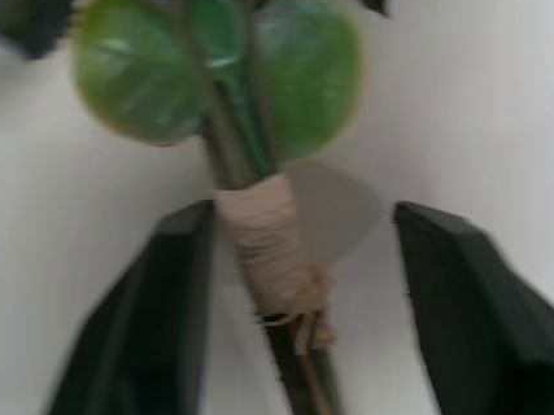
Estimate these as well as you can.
Q1. How far off is pixel 200,366 from whoever took this picture (centimetres)? Tell me briefly.
A1. 9 centimetres, roughly.

Q2. How far off is pixel 476,149 from whoever took this picture (centimetres)? Tell me briefly.
A2. 11 centimetres, roughly.

Q3. How far off is pixel 53,406 from whoever took this picture (centimetres)? Tell me briefly.
A3. 6 centimetres, roughly.

Q4. How far off is pixel 195,226 from whoever took this picture (centimetres)? Tell me briefly.
A4. 9 centimetres, roughly.

